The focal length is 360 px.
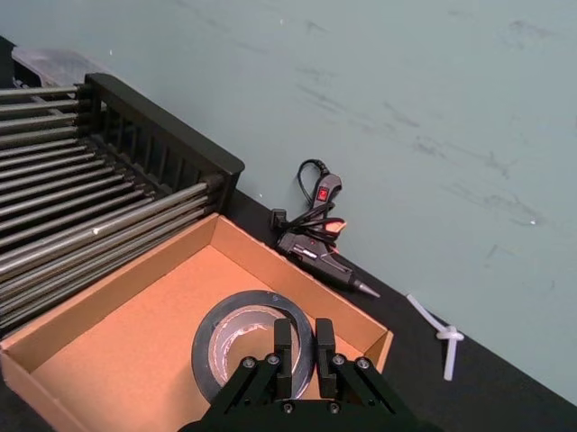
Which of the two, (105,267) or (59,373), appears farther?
(105,267)

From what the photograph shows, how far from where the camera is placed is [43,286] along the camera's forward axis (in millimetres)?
220

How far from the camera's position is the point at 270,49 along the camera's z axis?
38.3 centimetres

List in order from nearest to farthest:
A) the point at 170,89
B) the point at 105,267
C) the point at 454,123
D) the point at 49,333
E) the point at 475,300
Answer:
the point at 49,333, the point at 105,267, the point at 454,123, the point at 475,300, the point at 170,89

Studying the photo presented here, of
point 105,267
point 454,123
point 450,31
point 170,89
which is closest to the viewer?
point 105,267

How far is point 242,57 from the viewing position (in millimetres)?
402

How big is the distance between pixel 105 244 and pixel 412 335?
11.91 inches

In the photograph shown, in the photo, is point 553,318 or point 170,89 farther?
point 170,89

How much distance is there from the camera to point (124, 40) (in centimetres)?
47.9

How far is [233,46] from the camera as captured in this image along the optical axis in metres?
0.403

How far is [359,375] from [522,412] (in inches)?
11.70

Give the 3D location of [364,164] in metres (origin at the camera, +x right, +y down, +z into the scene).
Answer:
(0.078, -0.061, 0.377)

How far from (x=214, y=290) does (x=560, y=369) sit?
360 millimetres

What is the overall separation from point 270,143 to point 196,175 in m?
0.112

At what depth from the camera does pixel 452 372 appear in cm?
33.9

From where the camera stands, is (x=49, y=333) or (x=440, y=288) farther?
(x=440, y=288)

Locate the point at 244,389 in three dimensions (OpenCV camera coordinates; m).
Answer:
(-0.019, 0.068, 0.142)

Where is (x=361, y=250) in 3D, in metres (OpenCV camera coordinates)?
(0.083, 0.034, 0.417)

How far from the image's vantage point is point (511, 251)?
1.117 ft

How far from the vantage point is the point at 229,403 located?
0.133 m

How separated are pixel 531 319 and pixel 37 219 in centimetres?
47.7

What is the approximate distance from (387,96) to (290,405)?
0.302 m

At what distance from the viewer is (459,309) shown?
0.387 meters
